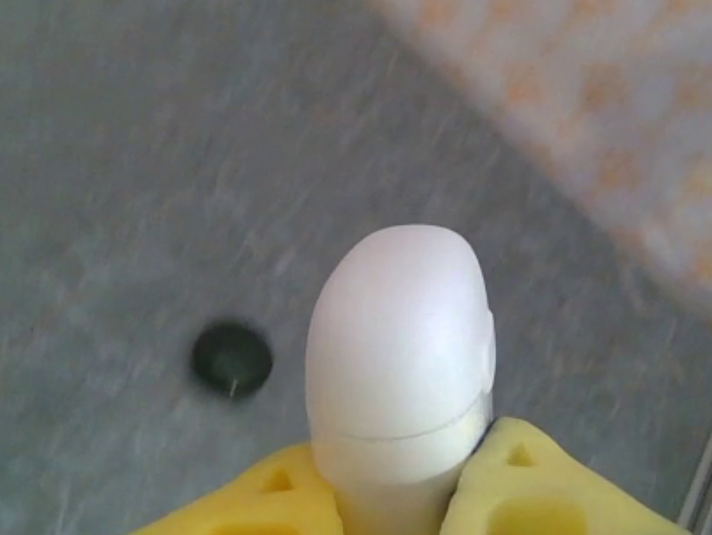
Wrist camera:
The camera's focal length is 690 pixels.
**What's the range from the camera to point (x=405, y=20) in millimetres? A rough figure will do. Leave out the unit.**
827

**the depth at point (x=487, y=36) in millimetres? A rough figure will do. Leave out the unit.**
771

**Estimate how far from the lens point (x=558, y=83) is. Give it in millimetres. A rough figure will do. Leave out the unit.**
743

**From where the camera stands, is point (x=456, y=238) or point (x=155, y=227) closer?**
point (x=456, y=238)

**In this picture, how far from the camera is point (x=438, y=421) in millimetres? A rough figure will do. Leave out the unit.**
76

